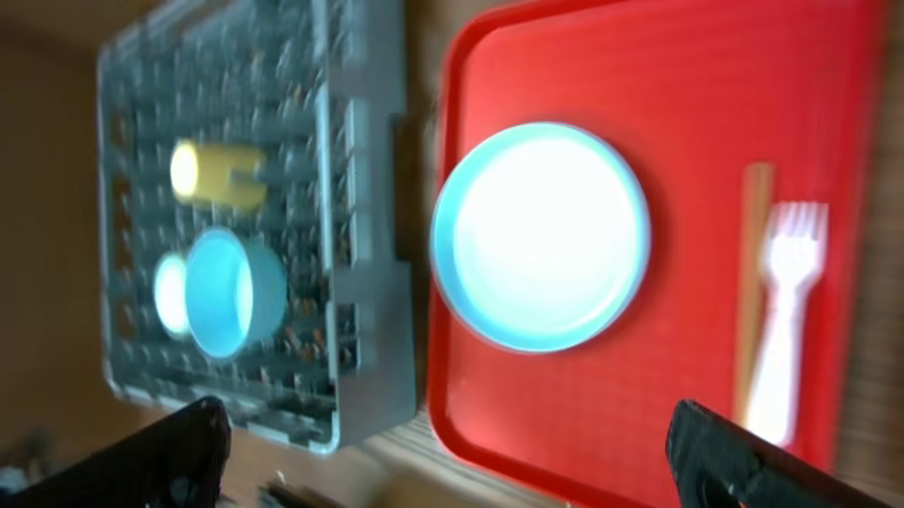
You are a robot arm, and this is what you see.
What's the remaining forward stroke to the plate seen at (541,232)? -> 11.6 inches.
Along the approach axis only, how far from the fingertips to the rack seen at (369,212)? -> 13.3 inches.
Along the gripper's pointing direction, would the fork seen at (784,325) lie beyond a 3 inches advance? -> Yes.
Which side of the fingers is the fork seen at (784,325) on, and how far over? -> Right: 8.5 inches.
